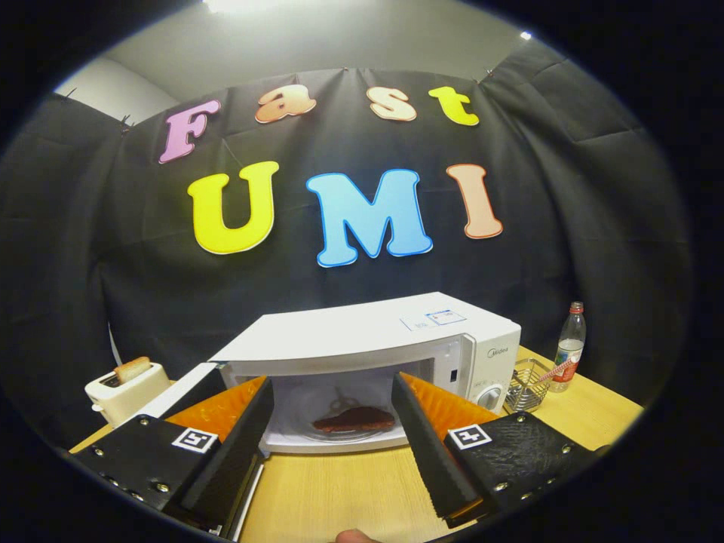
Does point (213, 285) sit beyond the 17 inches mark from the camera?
Yes
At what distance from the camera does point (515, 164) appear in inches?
28.3
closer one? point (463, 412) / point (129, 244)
point (463, 412)
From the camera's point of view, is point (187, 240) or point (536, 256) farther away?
point (536, 256)
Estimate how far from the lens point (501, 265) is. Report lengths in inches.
28.6
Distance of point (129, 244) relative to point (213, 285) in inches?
15.9
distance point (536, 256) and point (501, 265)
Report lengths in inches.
6.5
